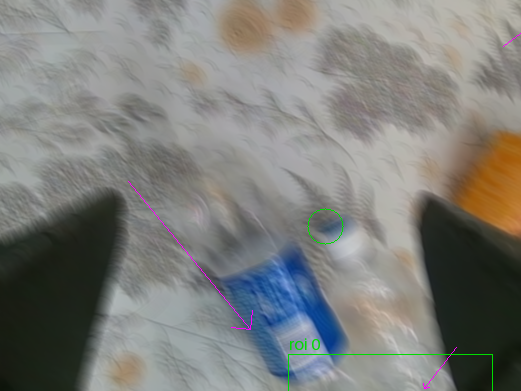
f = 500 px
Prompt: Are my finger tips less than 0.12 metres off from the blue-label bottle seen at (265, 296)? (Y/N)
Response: N.

